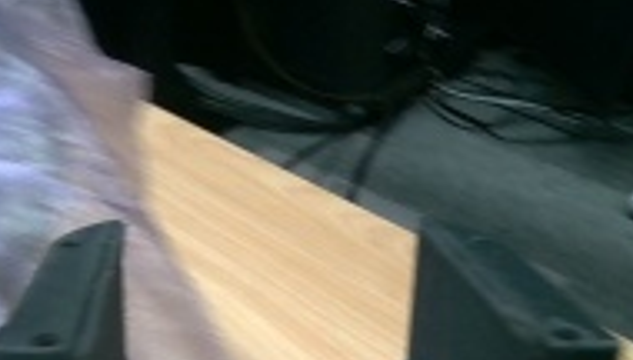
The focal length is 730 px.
1. Tell me the distance from the camera to the spot at (281, 118). (Unit: m)
The spot at (281, 118) sits about 1.75 meters away.
2. Check which of the spot at (364, 248) and the spot at (511, 38) is farther from the camera.
It would be the spot at (511, 38).
3. how far apart the spot at (538, 148) and the spot at (281, 118)
(Unit: m)
Around 0.60 meters.
4. What's the 3D distance the spot at (271, 225) to the spot at (364, 248)? (Unit: m)
About 0.06 meters, straight-line.
